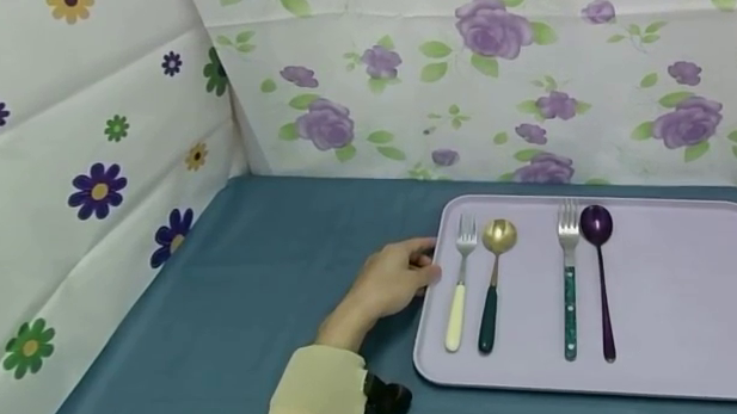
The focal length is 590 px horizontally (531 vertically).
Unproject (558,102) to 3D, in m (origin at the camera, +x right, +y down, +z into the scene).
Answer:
(0.219, -0.134, 0.652)

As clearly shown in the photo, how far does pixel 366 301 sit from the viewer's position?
0.57 meters

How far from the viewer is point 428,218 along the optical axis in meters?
0.76

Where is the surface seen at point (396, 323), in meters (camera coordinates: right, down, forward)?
(0.031, 0.132, 0.634)

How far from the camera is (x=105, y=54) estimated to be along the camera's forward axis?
562mm

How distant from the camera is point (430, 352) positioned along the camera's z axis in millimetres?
601

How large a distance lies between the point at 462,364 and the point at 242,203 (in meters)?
0.37

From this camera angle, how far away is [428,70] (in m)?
0.65

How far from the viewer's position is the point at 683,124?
2.126ft

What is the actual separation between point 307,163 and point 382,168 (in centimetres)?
9.8

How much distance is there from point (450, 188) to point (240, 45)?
0.33 meters

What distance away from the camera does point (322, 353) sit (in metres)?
0.54

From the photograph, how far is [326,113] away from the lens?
744 millimetres

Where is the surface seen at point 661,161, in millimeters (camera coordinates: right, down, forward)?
(370, -60, 694)

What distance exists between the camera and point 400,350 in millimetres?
612

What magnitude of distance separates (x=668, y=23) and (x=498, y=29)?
0.18 m
